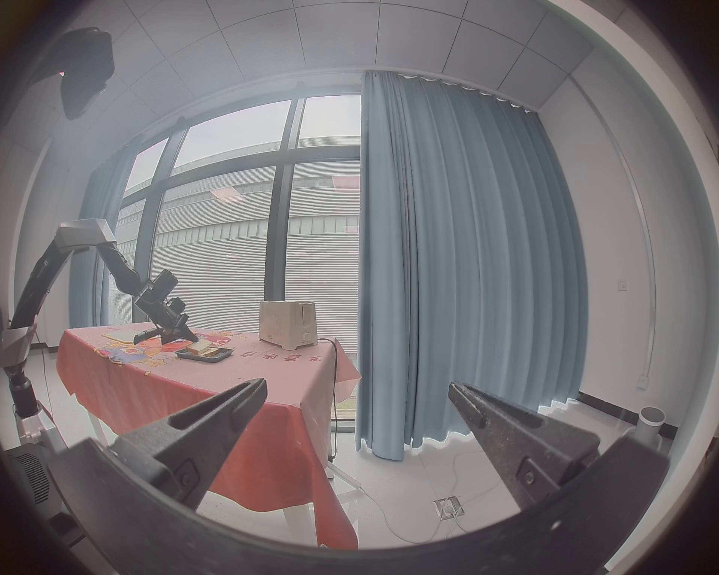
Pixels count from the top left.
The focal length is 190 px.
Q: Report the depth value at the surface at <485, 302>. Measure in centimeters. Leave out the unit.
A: 104.5
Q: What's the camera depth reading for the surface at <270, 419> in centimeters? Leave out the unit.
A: 27.1
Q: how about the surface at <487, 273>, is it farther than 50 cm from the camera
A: Yes.
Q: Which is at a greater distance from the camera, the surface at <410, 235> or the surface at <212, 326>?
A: surface at <212, 326>
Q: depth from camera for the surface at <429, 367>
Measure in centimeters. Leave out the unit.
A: 103.9
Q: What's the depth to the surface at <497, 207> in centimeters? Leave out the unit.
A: 103.8
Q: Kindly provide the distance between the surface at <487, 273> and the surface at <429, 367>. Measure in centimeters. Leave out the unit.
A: 64.5
